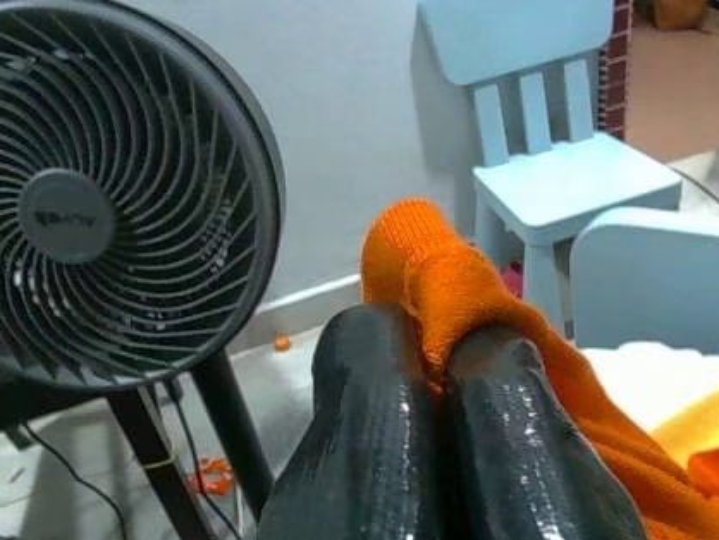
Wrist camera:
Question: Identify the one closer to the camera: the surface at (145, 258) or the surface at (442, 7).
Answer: surface at (145, 258)

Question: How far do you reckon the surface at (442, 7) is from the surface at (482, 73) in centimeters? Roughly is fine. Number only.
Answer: 14

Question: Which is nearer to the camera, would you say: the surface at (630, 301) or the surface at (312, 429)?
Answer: surface at (312, 429)

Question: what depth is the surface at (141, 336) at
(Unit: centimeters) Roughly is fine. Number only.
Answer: 50

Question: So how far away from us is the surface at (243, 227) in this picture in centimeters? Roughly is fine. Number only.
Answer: 47

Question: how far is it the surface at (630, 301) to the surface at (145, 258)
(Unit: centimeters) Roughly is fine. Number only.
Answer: 34

